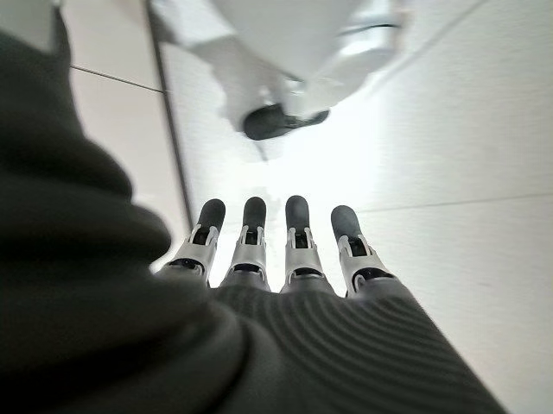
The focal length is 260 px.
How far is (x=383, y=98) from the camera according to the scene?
503 millimetres

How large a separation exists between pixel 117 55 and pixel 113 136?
123mm

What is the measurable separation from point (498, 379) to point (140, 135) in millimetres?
970

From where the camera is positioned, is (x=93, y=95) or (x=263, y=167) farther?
(x=263, y=167)

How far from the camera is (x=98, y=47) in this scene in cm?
34.0

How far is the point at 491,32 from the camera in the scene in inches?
17.86

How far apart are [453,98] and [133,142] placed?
0.585 meters

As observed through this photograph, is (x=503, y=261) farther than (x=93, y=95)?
Yes

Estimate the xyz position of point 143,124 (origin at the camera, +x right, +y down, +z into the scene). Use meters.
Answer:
(-0.181, -0.138, 0.419)

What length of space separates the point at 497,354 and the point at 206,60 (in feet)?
3.066

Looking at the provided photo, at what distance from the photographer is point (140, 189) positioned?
1.325 feet

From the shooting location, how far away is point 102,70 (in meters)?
0.344

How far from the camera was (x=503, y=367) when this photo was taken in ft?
1.950

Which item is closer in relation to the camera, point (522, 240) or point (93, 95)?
point (93, 95)

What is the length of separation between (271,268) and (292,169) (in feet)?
0.832

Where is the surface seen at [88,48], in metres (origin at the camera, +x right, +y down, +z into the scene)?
(-0.212, -0.205, 0.326)

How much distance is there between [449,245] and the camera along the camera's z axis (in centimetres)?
54.7

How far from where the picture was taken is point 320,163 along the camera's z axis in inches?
21.68

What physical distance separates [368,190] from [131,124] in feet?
1.535

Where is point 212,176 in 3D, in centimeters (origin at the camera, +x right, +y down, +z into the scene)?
(-9.5, -7.5, 59.1)

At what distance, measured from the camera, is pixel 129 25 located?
1.299 feet
